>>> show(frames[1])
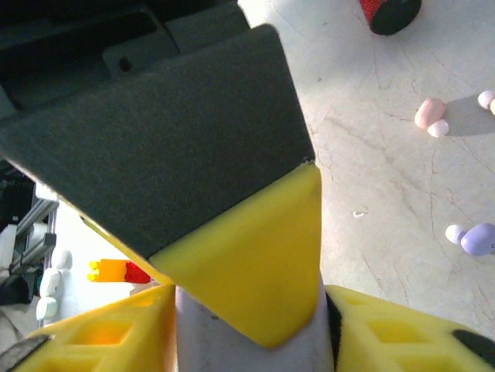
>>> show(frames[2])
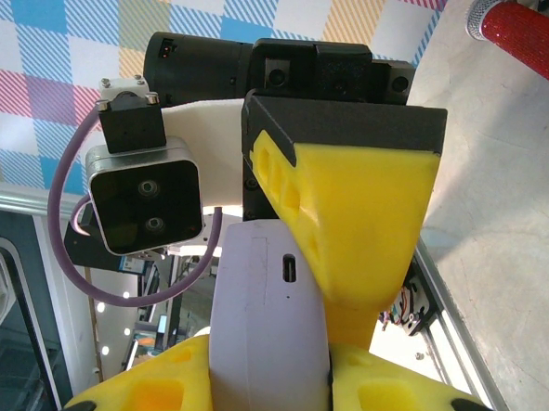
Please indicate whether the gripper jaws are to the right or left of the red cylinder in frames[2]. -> Left
